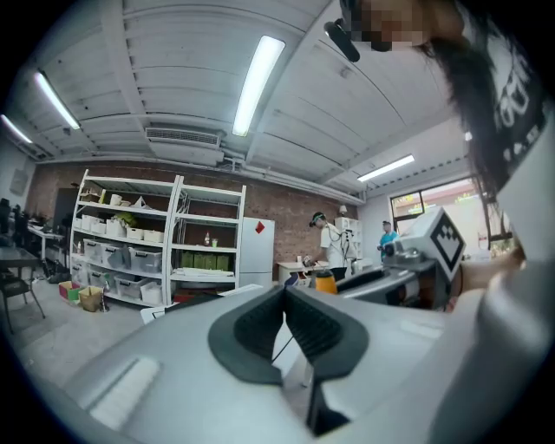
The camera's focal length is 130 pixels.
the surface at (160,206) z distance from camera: 1.93 metres
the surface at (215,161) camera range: 2.22 metres
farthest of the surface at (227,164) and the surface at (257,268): the surface at (227,164)
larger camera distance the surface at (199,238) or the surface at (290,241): the surface at (290,241)
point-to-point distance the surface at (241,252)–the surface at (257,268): 0.36 metres
